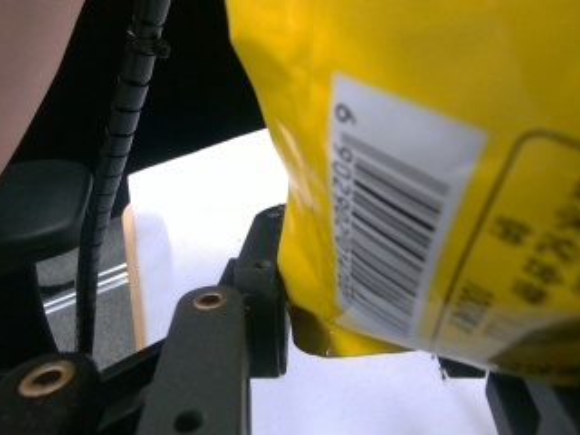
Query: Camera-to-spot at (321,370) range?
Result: 202 mm
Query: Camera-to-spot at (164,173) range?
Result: 357 mm
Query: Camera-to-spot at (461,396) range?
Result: 179 mm
